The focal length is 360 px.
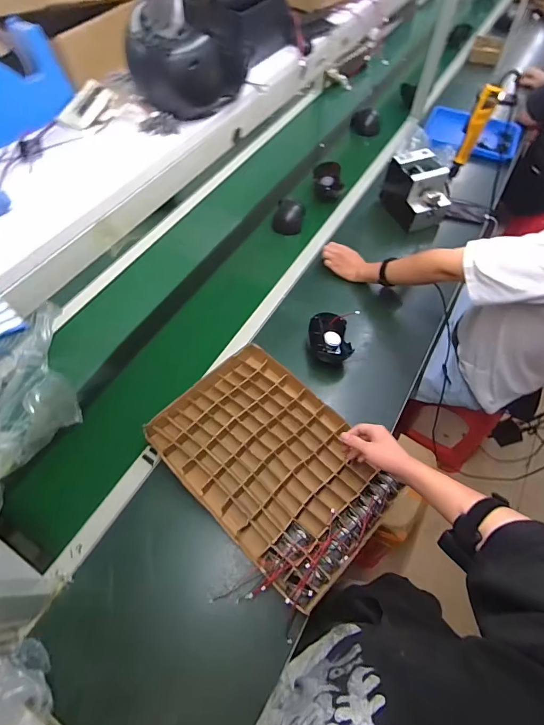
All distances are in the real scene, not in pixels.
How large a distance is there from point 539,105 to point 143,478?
195.5 centimetres

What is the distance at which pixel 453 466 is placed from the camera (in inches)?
55.80

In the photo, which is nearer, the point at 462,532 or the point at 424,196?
the point at 462,532

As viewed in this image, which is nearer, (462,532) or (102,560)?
(462,532)

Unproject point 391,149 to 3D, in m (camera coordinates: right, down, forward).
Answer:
(0.439, -0.781, 1.332)

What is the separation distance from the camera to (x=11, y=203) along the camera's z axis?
41.8 centimetres

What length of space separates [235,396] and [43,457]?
1.444 ft

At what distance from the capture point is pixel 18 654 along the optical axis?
0.563m

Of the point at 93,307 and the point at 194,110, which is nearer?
the point at 194,110

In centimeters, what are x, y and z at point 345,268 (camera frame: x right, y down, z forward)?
(20.4, -26.1, 100.9)

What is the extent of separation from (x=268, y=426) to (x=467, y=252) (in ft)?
1.810

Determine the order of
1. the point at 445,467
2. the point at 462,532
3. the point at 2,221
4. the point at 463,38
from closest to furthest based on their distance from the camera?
the point at 2,221 < the point at 462,532 < the point at 445,467 < the point at 463,38

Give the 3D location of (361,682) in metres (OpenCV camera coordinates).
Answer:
(0.077, 0.275, 0.312)

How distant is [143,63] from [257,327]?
0.587 meters

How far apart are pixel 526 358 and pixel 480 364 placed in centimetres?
11.5

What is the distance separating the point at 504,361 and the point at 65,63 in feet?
3.411

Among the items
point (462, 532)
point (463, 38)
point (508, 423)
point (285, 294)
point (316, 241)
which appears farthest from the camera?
point (463, 38)

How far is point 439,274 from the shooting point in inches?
32.61

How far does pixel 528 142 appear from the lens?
5.124 feet

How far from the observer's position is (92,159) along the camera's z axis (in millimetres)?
467

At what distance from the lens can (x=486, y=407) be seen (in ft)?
3.342

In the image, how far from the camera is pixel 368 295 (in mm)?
1068

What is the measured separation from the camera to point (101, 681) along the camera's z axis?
0.608m
